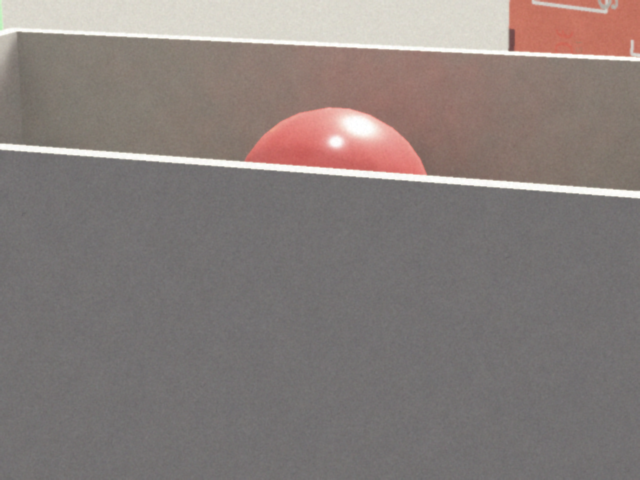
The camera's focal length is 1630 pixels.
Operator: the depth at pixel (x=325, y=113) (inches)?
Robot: 21.1 inches
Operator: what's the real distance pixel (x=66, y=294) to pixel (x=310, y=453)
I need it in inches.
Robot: 3.1 inches
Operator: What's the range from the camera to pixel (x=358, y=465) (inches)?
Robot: 16.6 inches
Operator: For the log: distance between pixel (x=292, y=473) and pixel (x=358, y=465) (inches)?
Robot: 0.8 inches
